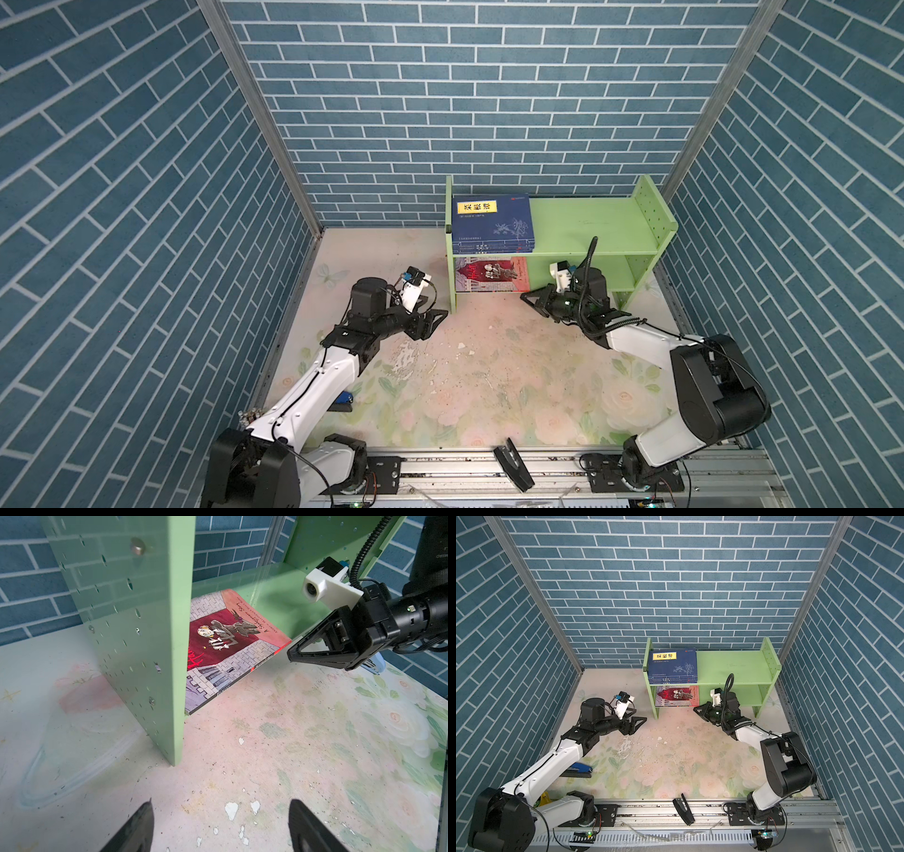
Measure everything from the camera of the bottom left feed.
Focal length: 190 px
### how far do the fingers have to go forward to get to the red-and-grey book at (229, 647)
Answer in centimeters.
18 cm.

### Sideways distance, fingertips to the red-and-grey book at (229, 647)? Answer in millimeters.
Estimate: 14 mm to the right.

